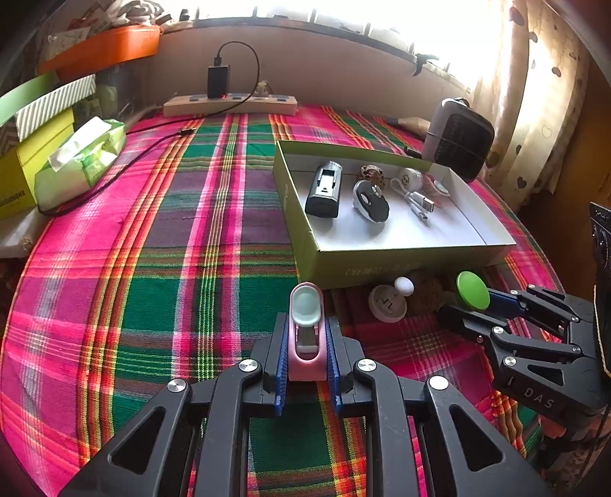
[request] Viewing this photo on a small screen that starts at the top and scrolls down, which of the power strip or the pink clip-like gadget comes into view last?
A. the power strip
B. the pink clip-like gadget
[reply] B.
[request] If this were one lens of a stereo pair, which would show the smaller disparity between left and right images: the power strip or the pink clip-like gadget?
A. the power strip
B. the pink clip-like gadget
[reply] A.
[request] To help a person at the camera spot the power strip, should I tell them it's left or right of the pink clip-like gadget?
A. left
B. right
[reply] A.
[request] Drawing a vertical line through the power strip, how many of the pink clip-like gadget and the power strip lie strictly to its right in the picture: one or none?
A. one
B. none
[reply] A.
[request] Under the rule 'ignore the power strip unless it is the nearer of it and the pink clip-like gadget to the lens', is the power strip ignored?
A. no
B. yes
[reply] B.
